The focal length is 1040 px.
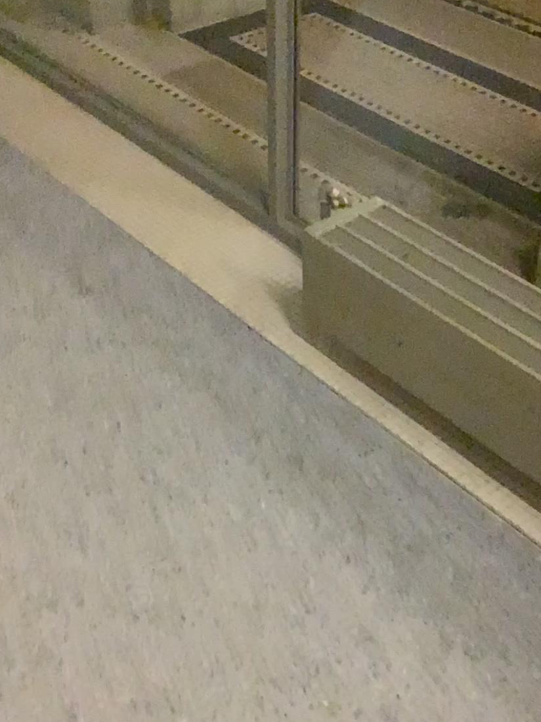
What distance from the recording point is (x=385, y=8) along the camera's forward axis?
387 cm

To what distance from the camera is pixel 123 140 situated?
294 centimetres

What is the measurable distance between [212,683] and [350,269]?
79cm

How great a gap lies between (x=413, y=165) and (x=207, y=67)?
953 millimetres

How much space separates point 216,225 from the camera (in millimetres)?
2592

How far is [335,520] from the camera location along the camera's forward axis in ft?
5.88

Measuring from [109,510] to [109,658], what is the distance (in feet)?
1.01

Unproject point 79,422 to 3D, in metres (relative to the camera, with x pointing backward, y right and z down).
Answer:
(-2.00, -0.36, 0.12)

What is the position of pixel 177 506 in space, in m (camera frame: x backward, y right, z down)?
(-1.82, -0.16, 0.25)

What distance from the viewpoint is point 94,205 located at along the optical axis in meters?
2.66

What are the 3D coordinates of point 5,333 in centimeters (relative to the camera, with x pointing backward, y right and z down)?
(-222, -56, -6)

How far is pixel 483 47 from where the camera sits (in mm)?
3520

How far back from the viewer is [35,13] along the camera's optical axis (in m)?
3.61

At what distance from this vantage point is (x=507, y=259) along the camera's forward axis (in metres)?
2.50

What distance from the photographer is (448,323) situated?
177 cm
